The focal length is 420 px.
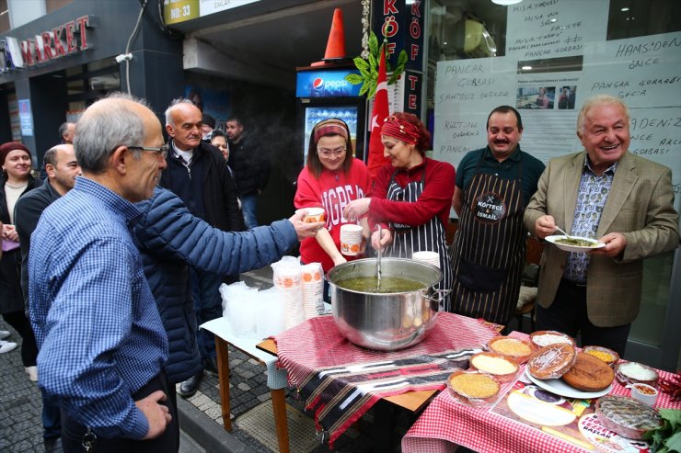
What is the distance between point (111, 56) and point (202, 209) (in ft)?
18.4

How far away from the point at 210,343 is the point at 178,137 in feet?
6.05

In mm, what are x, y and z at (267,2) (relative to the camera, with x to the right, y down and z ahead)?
(-930, -2854, 5281)

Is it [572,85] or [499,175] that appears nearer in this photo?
[499,175]

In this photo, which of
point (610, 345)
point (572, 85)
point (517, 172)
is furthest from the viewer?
point (572, 85)

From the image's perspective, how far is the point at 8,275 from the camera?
12.2ft

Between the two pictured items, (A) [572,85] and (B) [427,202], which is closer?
(B) [427,202]

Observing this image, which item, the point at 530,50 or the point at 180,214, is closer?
the point at 180,214

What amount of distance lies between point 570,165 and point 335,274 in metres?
1.67

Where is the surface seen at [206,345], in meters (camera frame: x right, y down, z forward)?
(-1.21, 1.08, 3.75)

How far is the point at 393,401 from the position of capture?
1589 millimetres

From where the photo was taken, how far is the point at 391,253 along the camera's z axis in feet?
9.68

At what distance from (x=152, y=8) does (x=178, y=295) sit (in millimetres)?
6390

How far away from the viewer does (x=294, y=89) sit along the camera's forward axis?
9414 millimetres

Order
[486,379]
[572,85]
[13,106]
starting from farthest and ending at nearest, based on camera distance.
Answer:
[13,106] > [572,85] > [486,379]

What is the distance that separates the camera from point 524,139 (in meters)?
4.05

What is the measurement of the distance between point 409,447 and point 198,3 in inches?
261

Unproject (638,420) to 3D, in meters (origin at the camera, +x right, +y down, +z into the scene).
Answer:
(0.98, 0.64, 1.37)

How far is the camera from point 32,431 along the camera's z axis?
10.2 feet

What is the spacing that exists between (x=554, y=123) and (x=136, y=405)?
3.96 meters

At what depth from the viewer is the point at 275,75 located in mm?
8680

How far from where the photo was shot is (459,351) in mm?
1903

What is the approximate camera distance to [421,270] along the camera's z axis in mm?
2102
